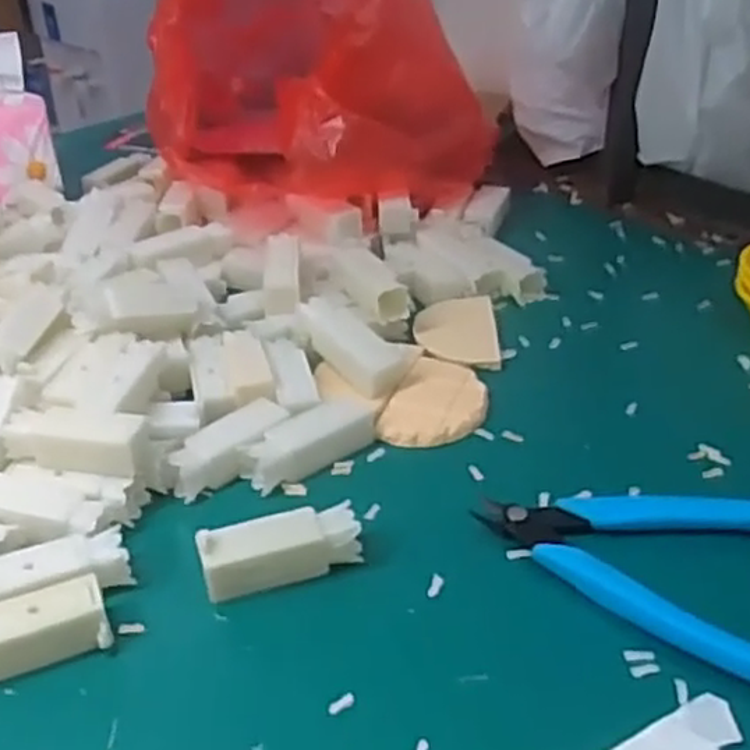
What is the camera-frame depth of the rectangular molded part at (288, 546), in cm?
35.6
